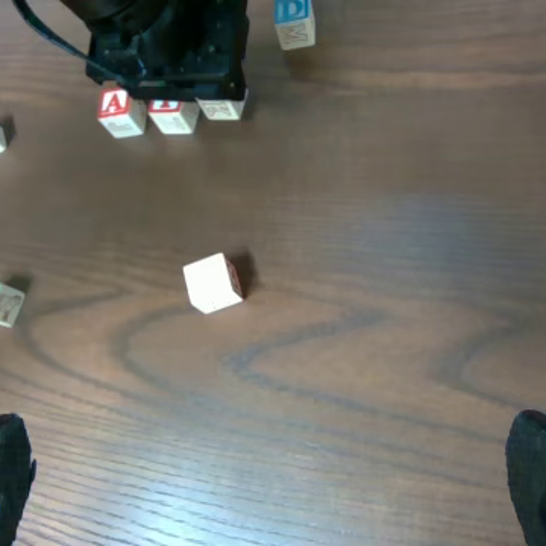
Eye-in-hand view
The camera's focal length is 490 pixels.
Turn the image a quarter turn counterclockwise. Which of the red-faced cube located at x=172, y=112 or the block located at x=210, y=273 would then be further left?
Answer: The red-faced cube
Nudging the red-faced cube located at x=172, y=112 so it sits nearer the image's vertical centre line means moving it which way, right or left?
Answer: Right
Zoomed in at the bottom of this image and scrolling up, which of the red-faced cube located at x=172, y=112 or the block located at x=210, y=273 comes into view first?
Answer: The block
